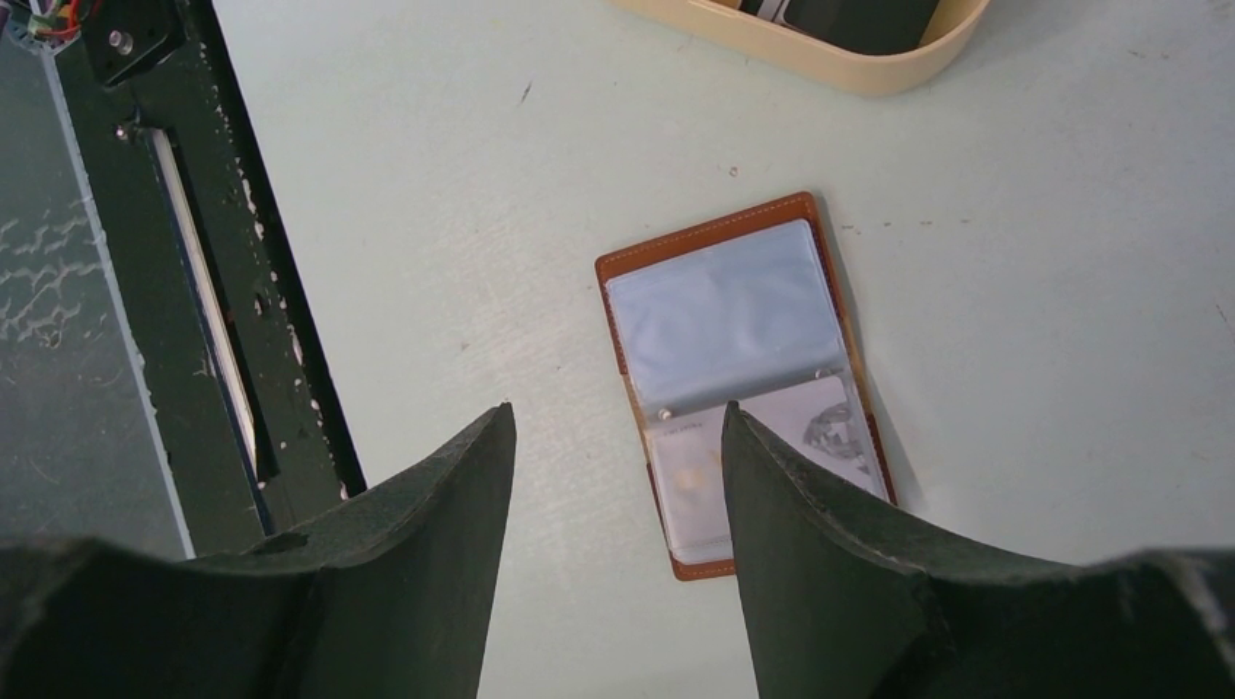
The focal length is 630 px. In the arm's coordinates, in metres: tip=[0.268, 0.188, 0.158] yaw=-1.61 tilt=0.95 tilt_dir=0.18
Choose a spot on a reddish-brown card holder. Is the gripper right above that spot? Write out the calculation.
Reddish-brown card holder: pixel (728, 350)
Where the gripper would land: (709, 394)
Error right in the picture ≈ 0.009 m
Error up in the picture ≈ 0.020 m
Picture right, in the arm's axes = (cos(yaw), sin(yaw)) = (cos(-1.61), sin(-1.61)) = (-0.039, -0.999)
Picture up, in the arm's axes = (-sin(yaw), cos(yaw)) = (0.999, -0.039)
Move = error right × picture right + error up × picture up = 0.009 × (-0.039, -0.999) + 0.020 × (0.999, -0.039) = (0.020, -0.010) m
Goal = tip + move = (0.268, 0.188) + (0.020, -0.010) = (0.288, 0.178) m
Length of the move = √(0.020² + (-0.010)²) = 0.022 m
Lined up (within 0.02 m)? 0.022 ≥ 0.02, so no
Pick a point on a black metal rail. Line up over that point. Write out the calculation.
Black metal rail: pixel (190, 291)
Where the gripper would land: (709, 394)
Error right in the picture ≈ -0.320 m
Error up in the picture ≈ 0.057 m
Picture right, in the arm's axes = (cos(yaw), sin(yaw)) = (cos(-1.61), sin(-1.61)) = (-0.039, -0.999)
Picture up, in the arm's axes = (-sin(yaw), cos(yaw)) = (0.999, -0.039)
Move = error right × picture right + error up × picture up = -0.320 × (-0.039, -0.999) + 0.057 × (0.999, -0.039) = (0.069, 0.317) m
Goal = tip + move = (0.268, 0.188) + (0.069, 0.317) = (0.337, 0.505) m
Length of the move = √(0.069² + 0.317²) = 0.324 m
Already lined up (within 0.02 m)? 0.324 ≥ 0.02, so no
